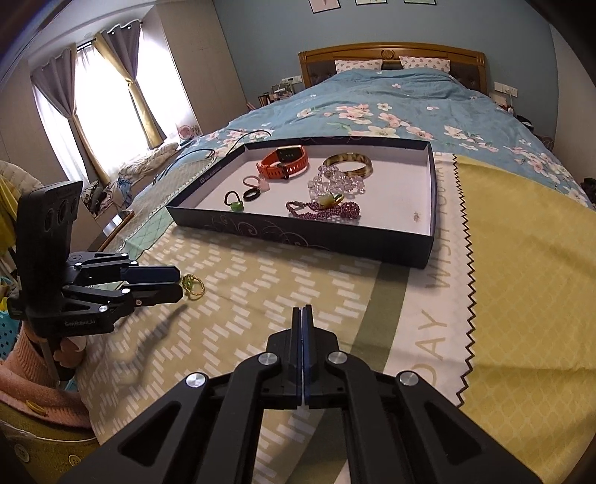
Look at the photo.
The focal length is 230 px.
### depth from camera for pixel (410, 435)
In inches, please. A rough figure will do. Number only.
2

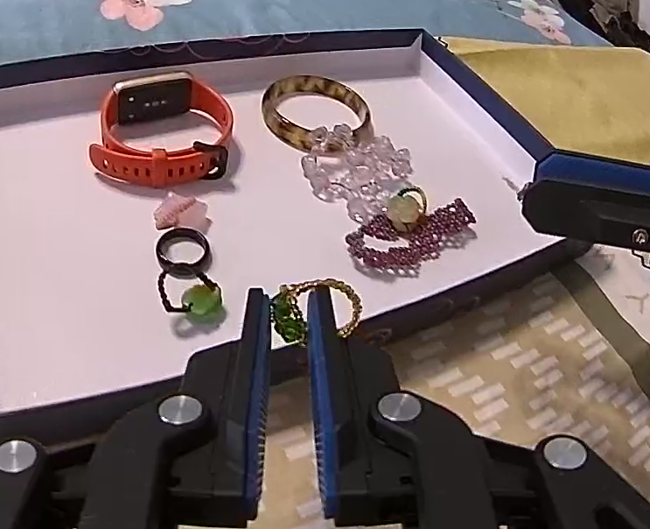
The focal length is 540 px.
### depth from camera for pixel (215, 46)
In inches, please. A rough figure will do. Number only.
11

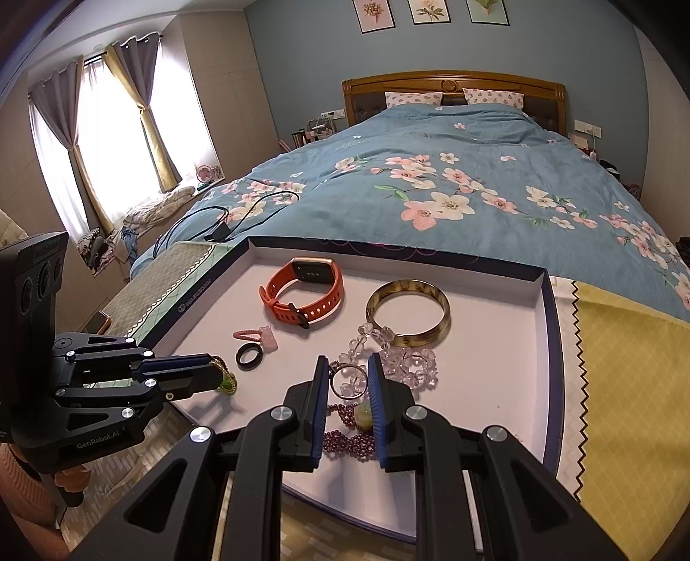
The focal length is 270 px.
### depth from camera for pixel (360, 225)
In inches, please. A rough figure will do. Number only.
17

